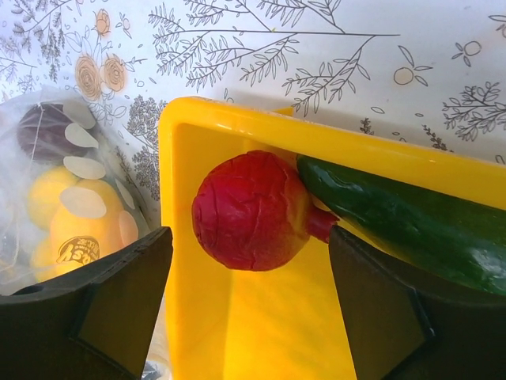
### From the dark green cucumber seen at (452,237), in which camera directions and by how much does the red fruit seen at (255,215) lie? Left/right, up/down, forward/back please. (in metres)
0.075 meters left; 0.006 meters up; 0.029 meters forward.

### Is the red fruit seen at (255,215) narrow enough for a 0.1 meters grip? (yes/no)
Yes.

